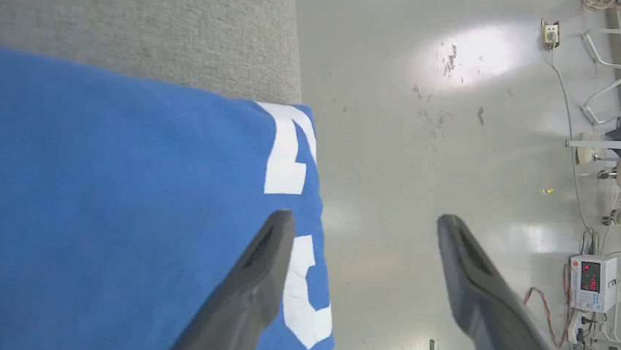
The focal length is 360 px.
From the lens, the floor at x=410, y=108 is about 99 centimetres away.
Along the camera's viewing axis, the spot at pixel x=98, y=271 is 13 centimetres out.
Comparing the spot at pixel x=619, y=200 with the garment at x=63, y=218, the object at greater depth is the spot at pixel x=619, y=200.
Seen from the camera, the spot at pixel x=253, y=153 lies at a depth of 18 centimetres.
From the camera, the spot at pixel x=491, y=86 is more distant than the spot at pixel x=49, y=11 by 115 centimetres.
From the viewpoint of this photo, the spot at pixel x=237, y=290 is 8 centimetres away.
